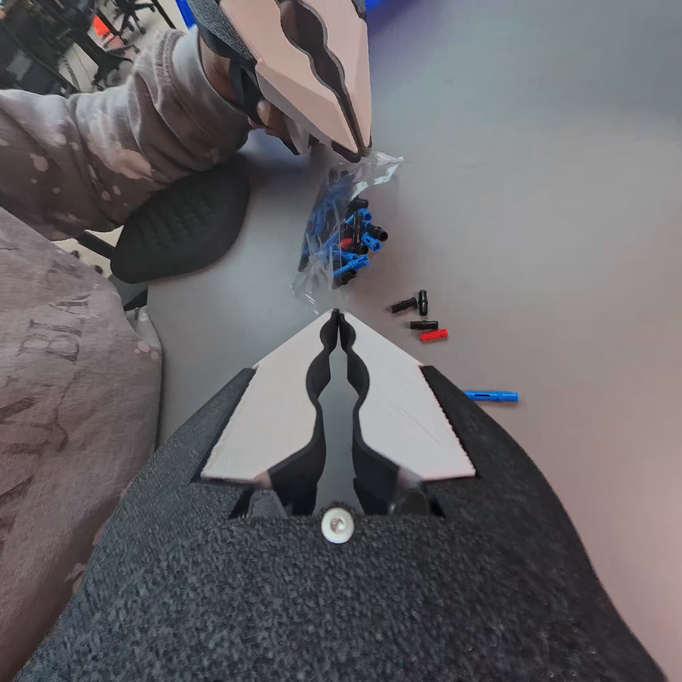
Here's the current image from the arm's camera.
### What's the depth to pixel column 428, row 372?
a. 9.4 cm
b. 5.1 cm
a

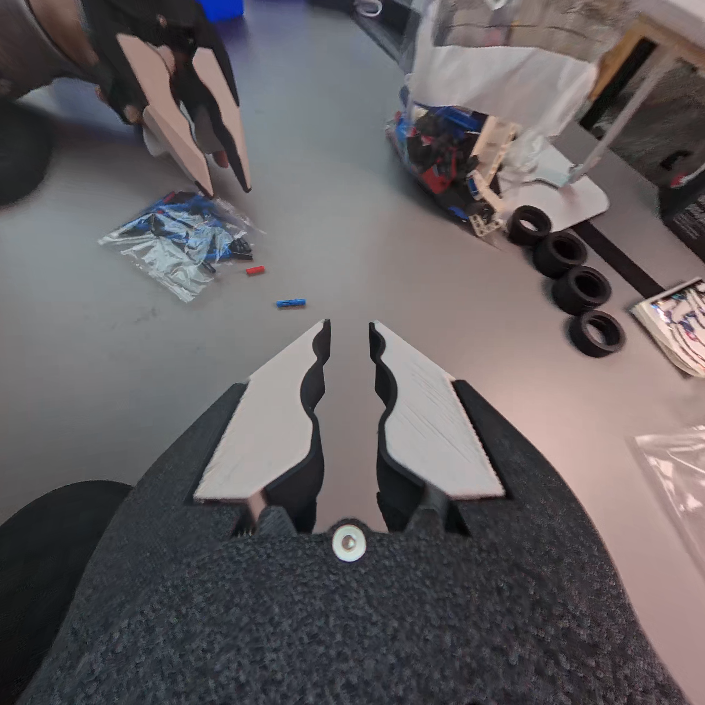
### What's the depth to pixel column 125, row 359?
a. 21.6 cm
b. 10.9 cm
a

